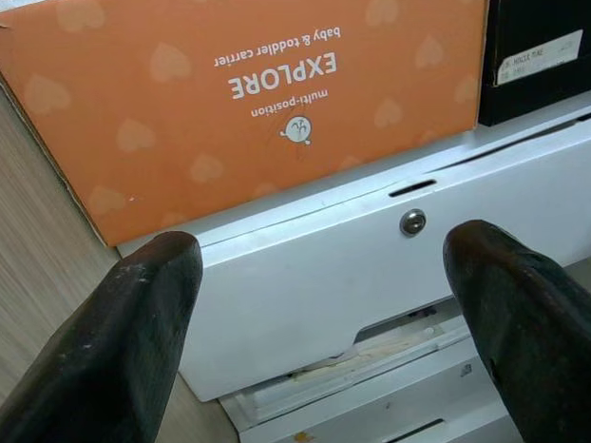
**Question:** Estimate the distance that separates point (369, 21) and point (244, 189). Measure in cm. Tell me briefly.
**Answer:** 13.3 cm or so.

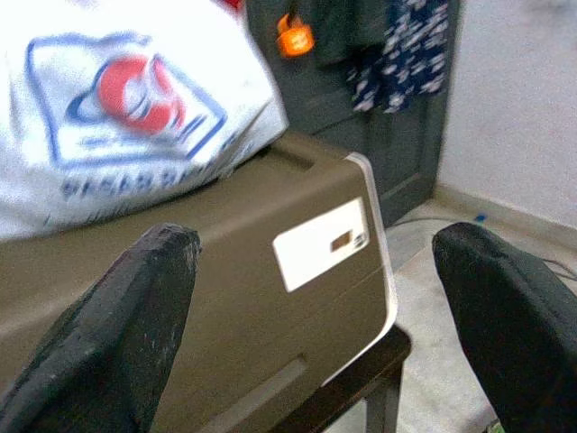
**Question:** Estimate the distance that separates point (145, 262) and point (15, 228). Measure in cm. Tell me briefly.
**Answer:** 30.3 cm or so.

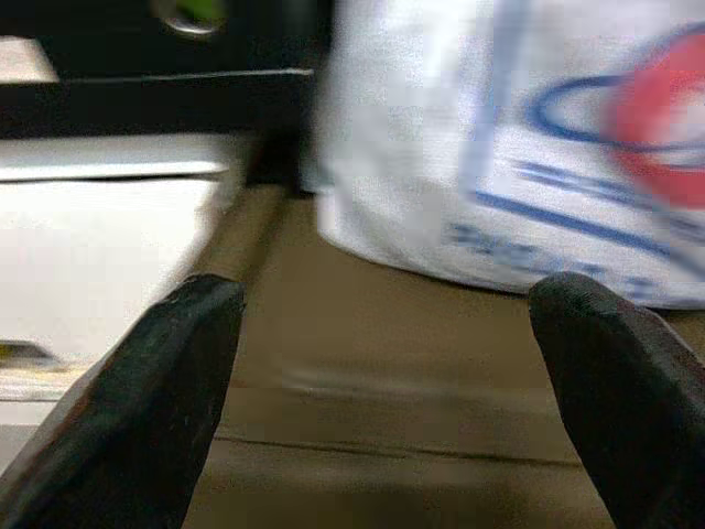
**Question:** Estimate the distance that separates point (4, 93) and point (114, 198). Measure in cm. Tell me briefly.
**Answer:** 7.0 cm or so.

